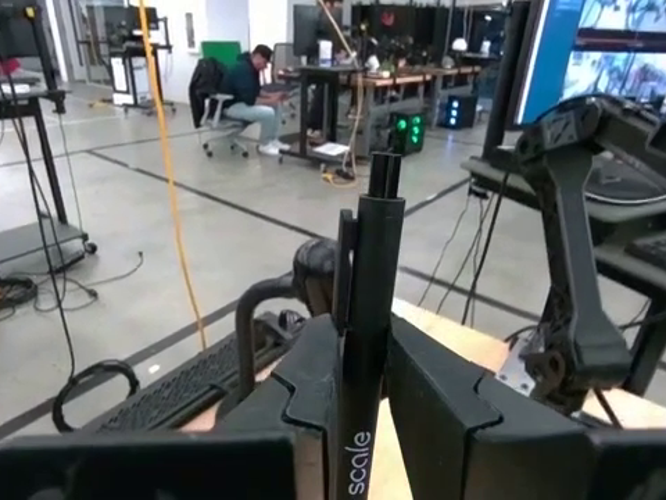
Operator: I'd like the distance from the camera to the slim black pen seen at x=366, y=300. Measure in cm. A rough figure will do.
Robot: 10 centimeters
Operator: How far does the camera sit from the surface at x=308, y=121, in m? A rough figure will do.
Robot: 4.58 meters
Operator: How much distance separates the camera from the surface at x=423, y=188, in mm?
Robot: 4167 millimeters
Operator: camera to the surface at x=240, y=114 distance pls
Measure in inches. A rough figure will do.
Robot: 178 inches
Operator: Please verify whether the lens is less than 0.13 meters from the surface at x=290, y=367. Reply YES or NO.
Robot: YES
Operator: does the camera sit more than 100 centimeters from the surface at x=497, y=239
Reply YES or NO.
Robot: YES
